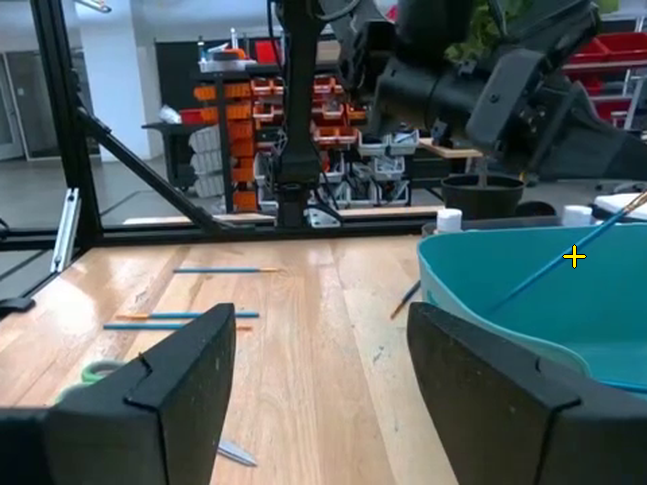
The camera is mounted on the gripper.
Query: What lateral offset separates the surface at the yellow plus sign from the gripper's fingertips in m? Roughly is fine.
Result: right 0.24 metres
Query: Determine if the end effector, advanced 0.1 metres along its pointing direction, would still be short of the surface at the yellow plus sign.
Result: yes
